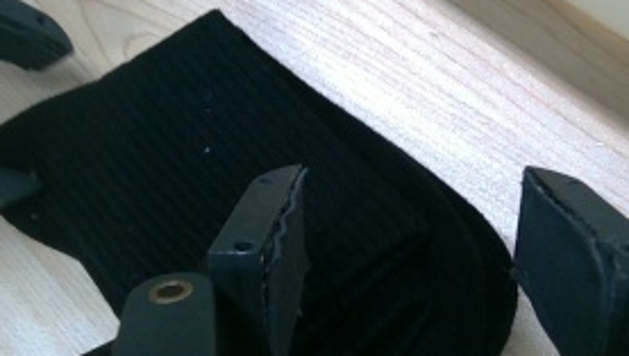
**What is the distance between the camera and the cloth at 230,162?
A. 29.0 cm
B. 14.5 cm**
B

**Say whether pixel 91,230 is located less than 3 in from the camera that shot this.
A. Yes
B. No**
B

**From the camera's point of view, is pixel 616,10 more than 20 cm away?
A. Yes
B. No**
B

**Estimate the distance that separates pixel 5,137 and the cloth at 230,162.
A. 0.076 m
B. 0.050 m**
A

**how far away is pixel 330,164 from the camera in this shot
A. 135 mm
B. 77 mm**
A

